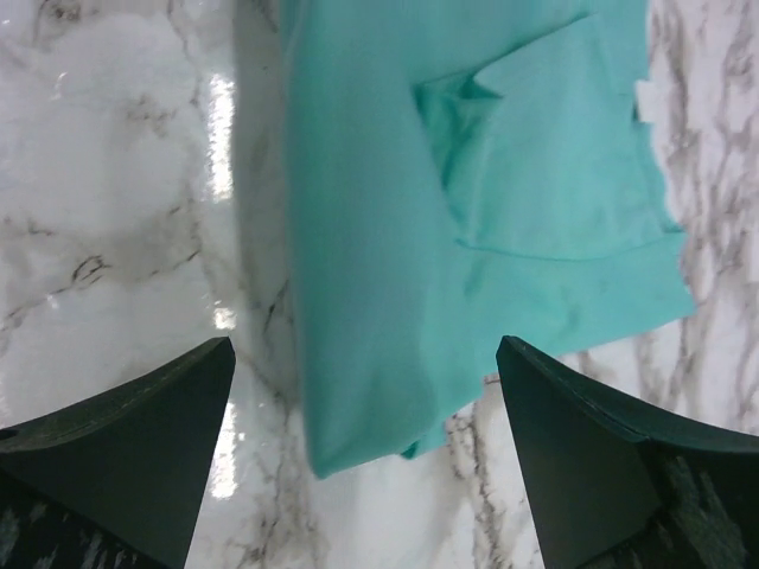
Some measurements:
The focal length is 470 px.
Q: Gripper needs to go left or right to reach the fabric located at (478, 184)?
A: Right.
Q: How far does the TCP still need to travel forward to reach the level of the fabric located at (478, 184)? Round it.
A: 11 cm.
